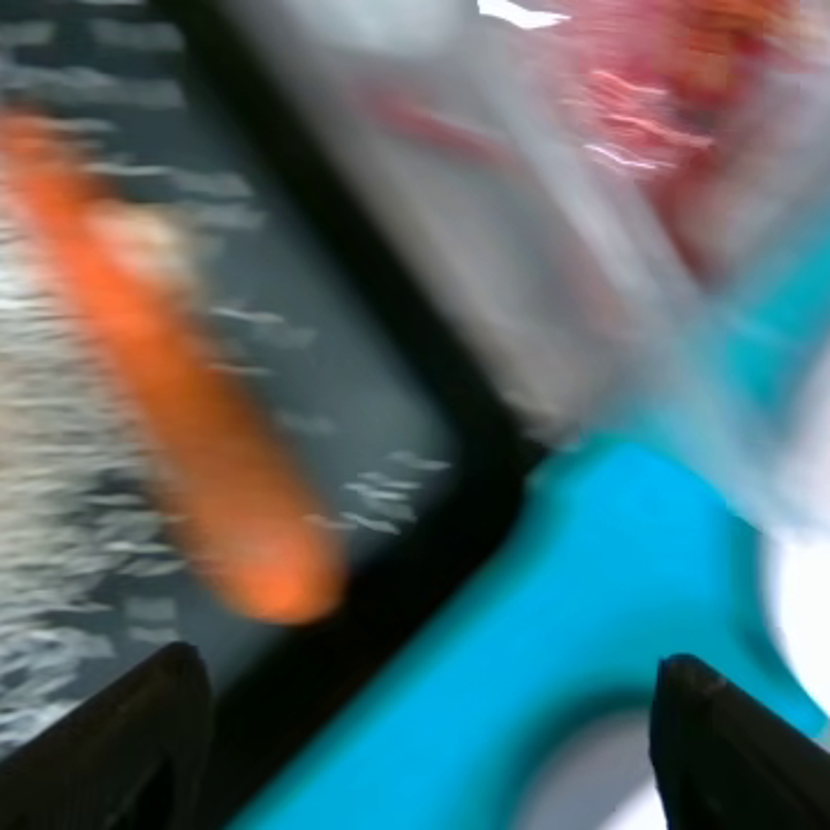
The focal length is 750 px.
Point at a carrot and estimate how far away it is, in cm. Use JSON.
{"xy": [155, 427], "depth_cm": 18.1}
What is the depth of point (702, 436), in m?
0.25
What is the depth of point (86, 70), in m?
0.16
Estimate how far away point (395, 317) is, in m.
0.20
